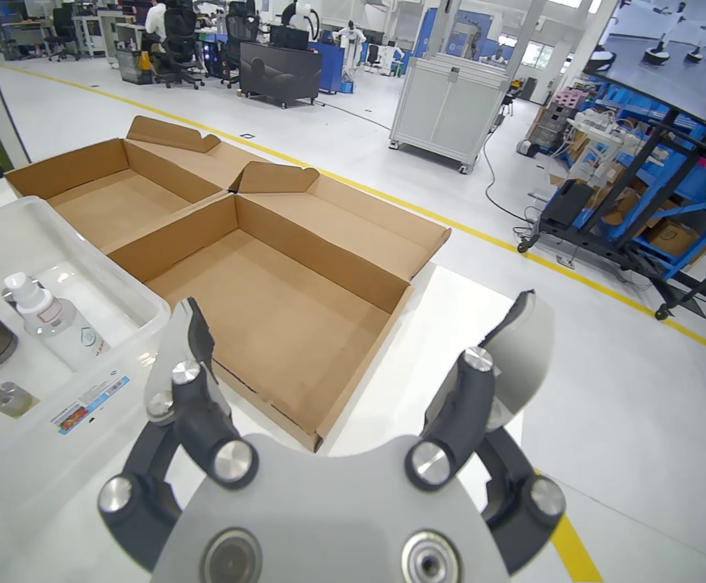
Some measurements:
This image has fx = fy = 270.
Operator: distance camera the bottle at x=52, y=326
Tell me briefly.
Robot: The distance between the lens and the bottle at x=52, y=326 is 210 mm.
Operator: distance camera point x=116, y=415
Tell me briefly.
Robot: The distance between the lens and point x=116, y=415 is 239 mm.
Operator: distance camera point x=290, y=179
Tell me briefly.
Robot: The distance between the lens and point x=290, y=179 is 542 mm.
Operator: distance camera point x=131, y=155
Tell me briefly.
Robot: The distance between the lens and point x=131, y=155 is 529 mm.
